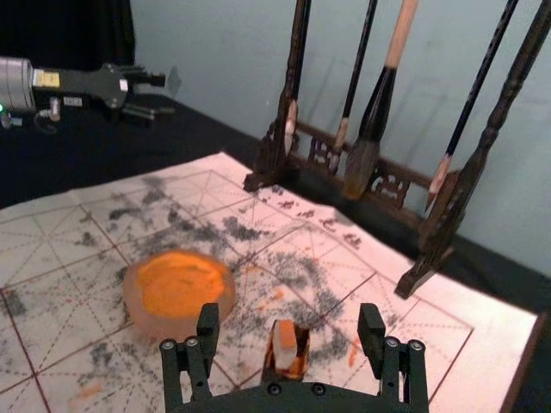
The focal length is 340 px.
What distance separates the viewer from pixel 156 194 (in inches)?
17.76

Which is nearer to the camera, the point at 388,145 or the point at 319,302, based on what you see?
the point at 319,302

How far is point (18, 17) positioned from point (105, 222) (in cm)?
69.4

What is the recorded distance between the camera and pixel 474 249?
42.2 centimetres

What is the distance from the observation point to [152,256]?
32.5 cm

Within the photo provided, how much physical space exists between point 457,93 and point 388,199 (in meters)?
0.17

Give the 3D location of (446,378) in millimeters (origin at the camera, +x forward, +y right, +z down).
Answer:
(262, 135, 134)

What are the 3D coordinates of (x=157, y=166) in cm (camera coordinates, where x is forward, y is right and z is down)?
(52.3, -18.0, -6.2)

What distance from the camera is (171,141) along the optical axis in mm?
615

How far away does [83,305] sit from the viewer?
285mm

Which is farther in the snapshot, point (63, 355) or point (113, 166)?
point (113, 166)

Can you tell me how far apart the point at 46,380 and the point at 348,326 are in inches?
9.11

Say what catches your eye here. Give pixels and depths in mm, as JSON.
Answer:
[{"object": "small orange-ended block", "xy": [286, 338], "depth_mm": 197}]

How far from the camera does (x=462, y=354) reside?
0.28 metres

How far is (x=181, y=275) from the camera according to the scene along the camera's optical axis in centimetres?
31.1

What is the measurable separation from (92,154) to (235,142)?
24.4cm

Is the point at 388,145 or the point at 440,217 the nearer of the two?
the point at 440,217

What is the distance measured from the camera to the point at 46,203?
1.322 ft
